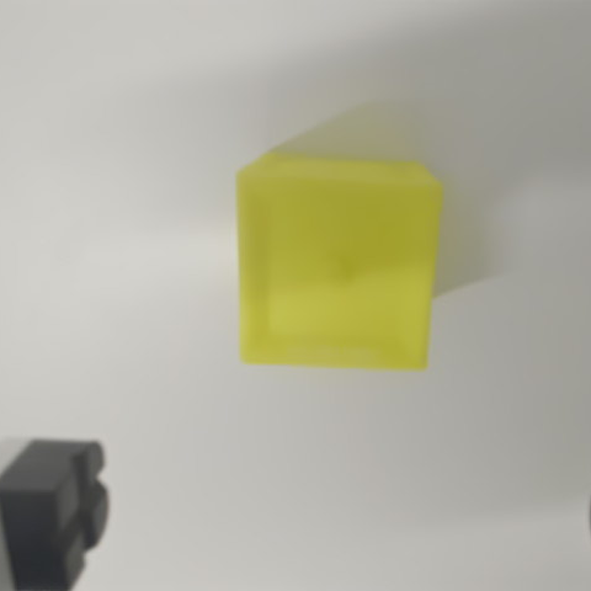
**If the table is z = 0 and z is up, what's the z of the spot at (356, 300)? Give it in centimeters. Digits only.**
5

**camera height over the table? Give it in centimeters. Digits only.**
21

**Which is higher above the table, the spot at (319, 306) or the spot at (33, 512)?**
spot at (33, 512)

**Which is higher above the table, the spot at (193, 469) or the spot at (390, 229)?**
spot at (390, 229)

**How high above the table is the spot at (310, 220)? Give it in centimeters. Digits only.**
5

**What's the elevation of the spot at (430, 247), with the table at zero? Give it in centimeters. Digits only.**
5

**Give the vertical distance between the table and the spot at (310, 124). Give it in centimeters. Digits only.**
0

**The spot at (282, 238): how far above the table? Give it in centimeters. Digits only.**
5

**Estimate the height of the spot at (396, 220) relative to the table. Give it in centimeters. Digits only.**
5

